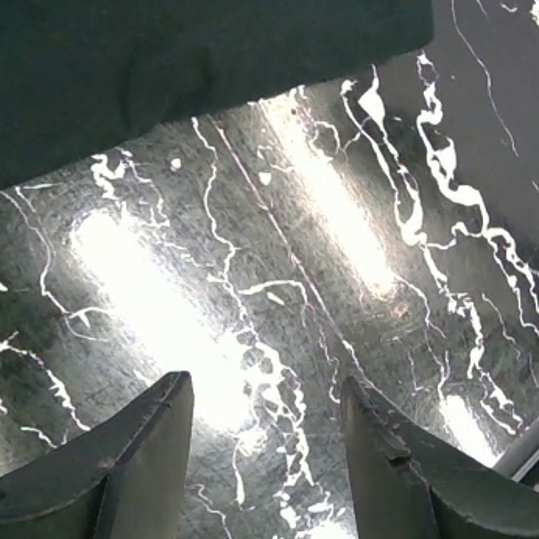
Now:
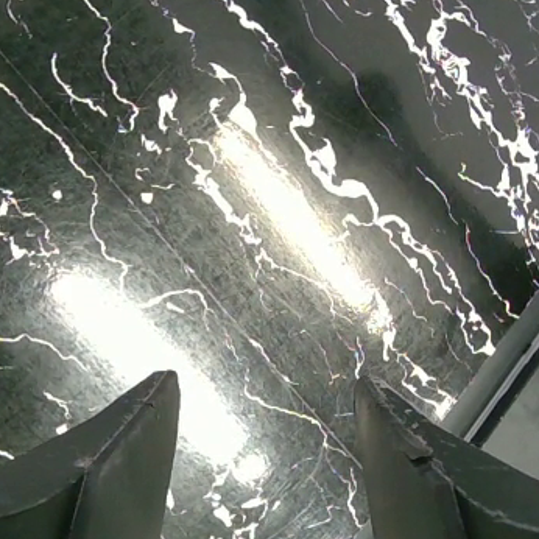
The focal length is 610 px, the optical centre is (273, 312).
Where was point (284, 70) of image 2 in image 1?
[421, 60]
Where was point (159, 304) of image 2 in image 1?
[261, 292]
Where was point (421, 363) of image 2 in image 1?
[502, 385]
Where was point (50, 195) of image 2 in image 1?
[169, 162]
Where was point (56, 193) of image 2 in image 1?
[175, 162]
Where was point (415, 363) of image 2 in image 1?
[496, 384]
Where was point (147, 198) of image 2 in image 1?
[265, 178]
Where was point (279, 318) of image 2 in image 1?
[375, 322]
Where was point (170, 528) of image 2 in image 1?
[236, 523]
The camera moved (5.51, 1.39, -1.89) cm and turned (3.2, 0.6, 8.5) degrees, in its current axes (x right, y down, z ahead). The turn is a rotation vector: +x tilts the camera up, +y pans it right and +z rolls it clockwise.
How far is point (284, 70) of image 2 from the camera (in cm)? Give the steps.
In image 1: (421, 60)
Lens distortion: small
Corrected for the turn = (421, 60) rotated by (-3.2, -0.6, -8.5) degrees = (376, 81)
Disparity in x = 376 − 284 = 92 px
Pixels from centre = 376 − 273 = 103 px
Depth = (focal length × move right − pixels from centre × move ahead) ÷ disparity = (610 × 5.51 − 103 × (-1.89)) ÷ 92 = (3361.1 − (-194.67)) ÷ 92 = 3555.77 ÷ 92 = 38.6 cm
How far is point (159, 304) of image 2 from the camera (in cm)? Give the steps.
In image 1: (261, 292)
Lens distortion: small
Corrected for the turn = (261, 292) rotated by (-3.2, -0.6, -8.5) degrees = (254, 328)
Disparity in x = 254 − 159 = 95 px
Pixels from centre = 254 − 273 = -19 px
Depth = (focal length × move right − pixels from centre × move ahead) ÷ disparity = (610 × 5.51 − (-19) × (-1.89)) ÷ 95 = (3361.1 − 35.91) ÷ 95 = 3325.19 ÷ 95 = 35.0 cm
